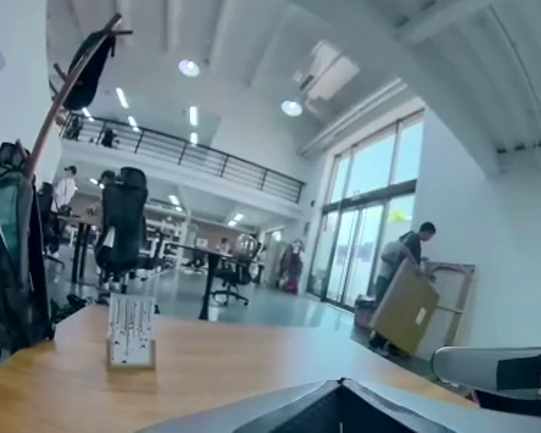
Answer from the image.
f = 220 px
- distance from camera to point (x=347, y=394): 0.07 meters
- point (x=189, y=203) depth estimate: 5.92 meters
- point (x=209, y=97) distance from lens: 5.56 meters
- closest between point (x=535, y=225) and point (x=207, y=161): point (x=535, y=225)
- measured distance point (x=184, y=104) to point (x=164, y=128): 0.76 meters
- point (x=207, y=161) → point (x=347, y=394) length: 6.26 meters
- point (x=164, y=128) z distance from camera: 5.62 meters
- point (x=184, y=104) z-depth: 5.52 meters
